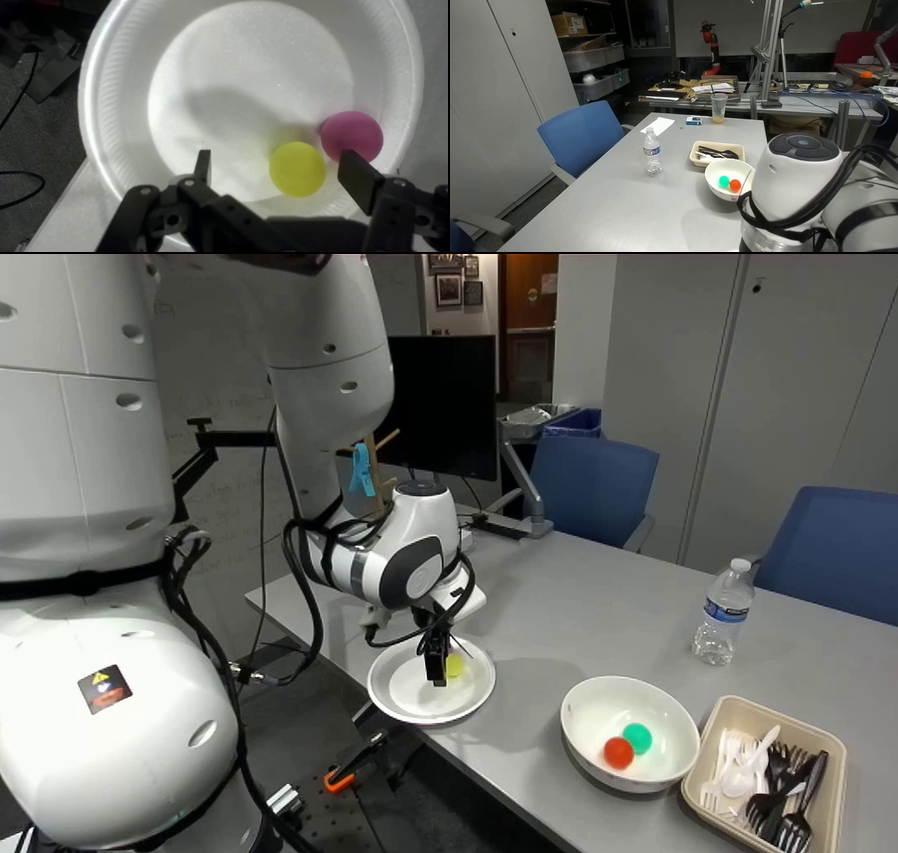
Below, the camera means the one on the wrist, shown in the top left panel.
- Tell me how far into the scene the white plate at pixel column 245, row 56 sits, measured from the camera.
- 17.7cm
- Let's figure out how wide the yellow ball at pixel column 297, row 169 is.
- 4.0cm
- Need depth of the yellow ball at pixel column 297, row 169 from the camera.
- 18.1cm
